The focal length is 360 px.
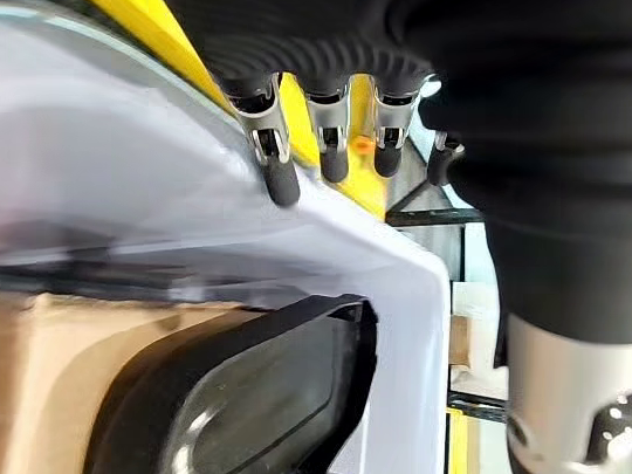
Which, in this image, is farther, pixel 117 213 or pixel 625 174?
pixel 117 213

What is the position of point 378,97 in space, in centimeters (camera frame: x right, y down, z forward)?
(2.3, -4.9, 13.2)

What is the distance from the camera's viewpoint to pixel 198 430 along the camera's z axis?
0.148 metres

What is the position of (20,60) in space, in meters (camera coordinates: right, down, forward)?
(-0.089, -0.053, 0.119)

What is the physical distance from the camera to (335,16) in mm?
74

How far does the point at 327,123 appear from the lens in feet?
0.467

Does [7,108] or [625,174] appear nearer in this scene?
[625,174]

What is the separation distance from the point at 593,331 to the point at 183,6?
4.11 inches

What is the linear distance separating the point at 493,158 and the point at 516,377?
5.1cm

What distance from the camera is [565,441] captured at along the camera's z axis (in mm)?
75

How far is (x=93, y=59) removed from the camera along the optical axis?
126 mm

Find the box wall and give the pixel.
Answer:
(197, 197)

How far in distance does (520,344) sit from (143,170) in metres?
0.159

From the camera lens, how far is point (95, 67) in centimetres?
12.8

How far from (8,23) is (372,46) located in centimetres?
10.3

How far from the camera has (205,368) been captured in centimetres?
15.0

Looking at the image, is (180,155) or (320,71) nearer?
(320,71)

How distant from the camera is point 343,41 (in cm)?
7.9
